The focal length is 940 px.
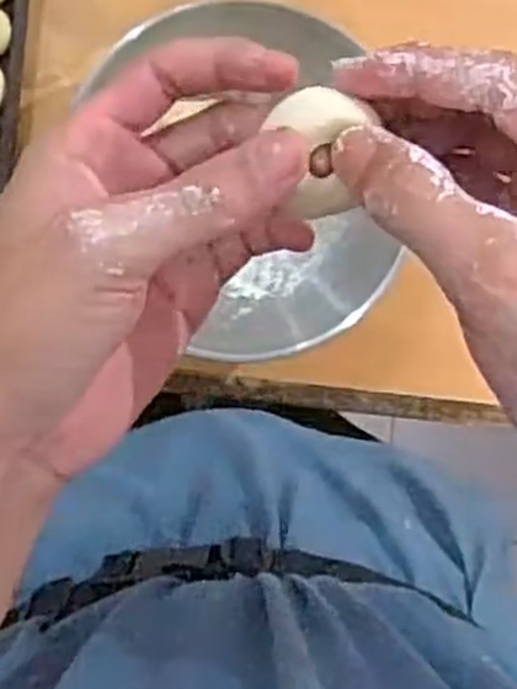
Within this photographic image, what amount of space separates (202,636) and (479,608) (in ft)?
0.536

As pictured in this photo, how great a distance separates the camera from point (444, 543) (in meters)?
0.507

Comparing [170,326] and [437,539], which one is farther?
[437,539]

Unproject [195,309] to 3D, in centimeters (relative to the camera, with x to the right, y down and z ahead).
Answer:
(-2.2, -1.2, 32.5)

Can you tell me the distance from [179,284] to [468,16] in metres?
0.479

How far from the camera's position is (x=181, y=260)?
31.7cm

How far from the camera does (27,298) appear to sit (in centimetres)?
26.4

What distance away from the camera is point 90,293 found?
0.837ft

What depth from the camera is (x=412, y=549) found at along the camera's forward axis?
1.595 ft

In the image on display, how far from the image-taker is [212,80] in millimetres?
284

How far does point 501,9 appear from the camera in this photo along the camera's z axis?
2.279ft

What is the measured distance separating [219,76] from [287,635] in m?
0.205

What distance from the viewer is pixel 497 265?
0.739ft

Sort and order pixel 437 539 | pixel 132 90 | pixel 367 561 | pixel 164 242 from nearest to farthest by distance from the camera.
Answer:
1. pixel 164 242
2. pixel 132 90
3. pixel 367 561
4. pixel 437 539

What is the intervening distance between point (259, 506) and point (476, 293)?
0.269m

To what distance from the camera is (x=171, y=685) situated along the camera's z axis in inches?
13.38

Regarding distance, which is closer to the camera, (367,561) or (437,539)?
(367,561)

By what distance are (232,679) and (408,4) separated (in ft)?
1.692

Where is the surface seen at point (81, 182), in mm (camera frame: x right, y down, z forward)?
(-53, -49, 282)

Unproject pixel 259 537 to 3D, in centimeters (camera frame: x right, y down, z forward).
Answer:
(0.1, 8.8, 45.5)

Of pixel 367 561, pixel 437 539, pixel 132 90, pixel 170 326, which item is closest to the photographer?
pixel 132 90

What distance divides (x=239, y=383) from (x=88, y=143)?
397 millimetres

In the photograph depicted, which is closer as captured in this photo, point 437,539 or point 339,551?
point 339,551
